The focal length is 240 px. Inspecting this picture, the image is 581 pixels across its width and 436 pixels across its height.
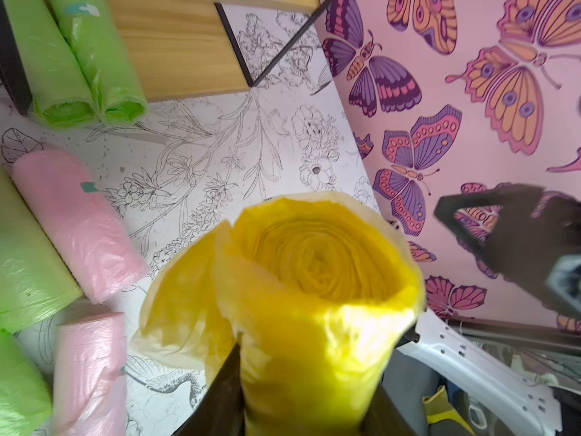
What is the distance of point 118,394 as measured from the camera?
0.23 m

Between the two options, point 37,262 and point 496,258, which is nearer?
point 496,258

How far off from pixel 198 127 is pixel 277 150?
5.53 inches

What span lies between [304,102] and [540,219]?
0.44 m

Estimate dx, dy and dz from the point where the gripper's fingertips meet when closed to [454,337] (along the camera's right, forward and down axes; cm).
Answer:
(23.3, 25.0, 11.1)

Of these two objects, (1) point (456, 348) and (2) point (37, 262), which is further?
(1) point (456, 348)

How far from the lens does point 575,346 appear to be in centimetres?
48.8

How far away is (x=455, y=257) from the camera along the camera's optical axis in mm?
587

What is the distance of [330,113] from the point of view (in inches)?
22.04

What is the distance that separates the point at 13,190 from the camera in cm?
22.3

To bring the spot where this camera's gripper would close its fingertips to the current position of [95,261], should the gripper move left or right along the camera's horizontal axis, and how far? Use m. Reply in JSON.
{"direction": "left", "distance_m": 0.187}

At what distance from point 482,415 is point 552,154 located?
42.0 centimetres

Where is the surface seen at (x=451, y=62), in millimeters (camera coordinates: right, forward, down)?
(312, 457, -281)

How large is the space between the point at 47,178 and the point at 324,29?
0.64m

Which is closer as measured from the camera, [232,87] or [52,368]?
[52,368]

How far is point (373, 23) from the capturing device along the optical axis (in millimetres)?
527

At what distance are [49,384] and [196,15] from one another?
469mm

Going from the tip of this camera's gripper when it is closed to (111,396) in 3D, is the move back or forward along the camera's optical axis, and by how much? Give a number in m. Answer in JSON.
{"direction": "forward", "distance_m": 0.132}

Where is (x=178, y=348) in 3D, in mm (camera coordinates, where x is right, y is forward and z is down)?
(-40, 89, 44)

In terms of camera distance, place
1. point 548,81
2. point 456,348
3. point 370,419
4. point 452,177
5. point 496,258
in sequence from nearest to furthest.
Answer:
1. point 370,419
2. point 496,258
3. point 456,348
4. point 548,81
5. point 452,177

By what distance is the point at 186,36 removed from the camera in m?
0.36

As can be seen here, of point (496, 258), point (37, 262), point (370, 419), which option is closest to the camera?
point (370, 419)

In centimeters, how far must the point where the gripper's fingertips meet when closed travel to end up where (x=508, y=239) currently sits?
18.5

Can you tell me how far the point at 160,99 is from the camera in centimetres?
33.3

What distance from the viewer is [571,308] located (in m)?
0.10

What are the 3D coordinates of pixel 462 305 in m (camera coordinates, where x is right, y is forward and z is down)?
(0.446, 0.620, 0.210)

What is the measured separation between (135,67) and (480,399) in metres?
0.62
